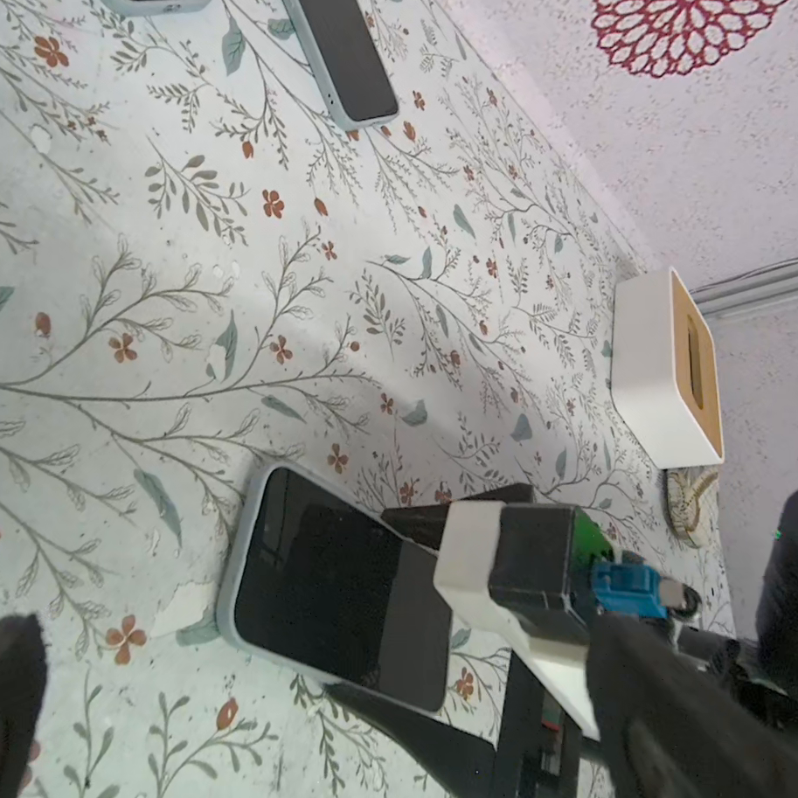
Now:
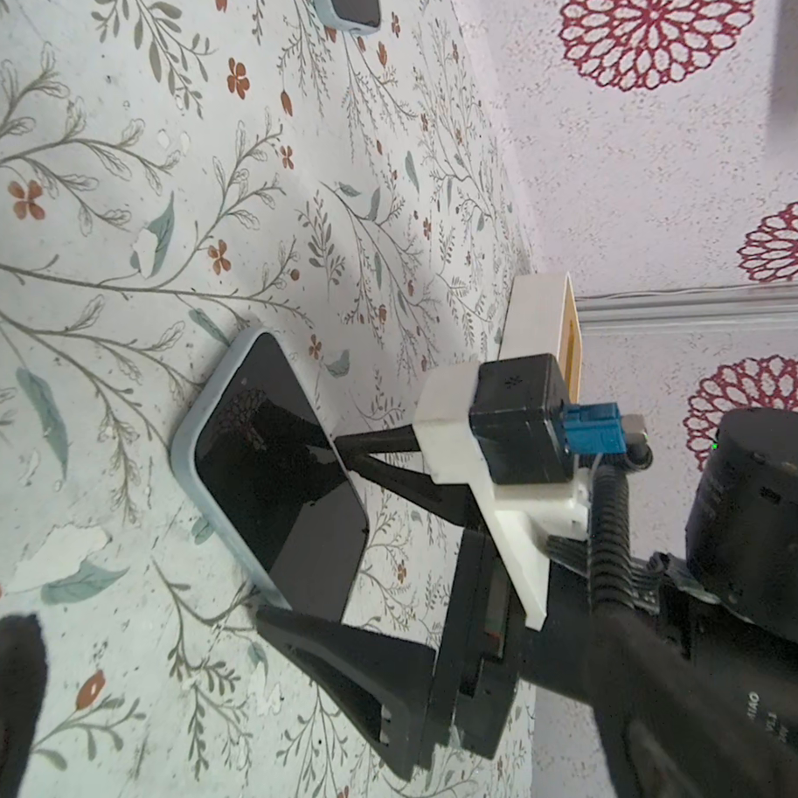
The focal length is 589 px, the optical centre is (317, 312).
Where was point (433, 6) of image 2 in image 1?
[457, 67]
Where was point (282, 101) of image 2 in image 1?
[316, 207]
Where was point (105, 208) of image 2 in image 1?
[180, 337]
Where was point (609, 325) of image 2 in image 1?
[751, 307]
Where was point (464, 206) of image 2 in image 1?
[533, 234]
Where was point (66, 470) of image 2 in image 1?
[181, 540]
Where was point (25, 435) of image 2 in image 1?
[147, 518]
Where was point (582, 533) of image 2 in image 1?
moved
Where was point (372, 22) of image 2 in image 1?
[389, 111]
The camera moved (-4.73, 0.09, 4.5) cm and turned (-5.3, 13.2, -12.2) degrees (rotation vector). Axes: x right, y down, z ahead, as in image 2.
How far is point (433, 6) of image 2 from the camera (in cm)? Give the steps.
Match in image 1: (457, 67)
Lens distortion: small, but non-square pixels can throw off triangulation
Estimated depth ≈ 50.5 cm
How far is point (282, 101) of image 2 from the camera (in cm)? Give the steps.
Match in image 1: (316, 207)
Lens distortion: small, but non-square pixels can throw off triangulation
Estimated depth ≈ 29.8 cm
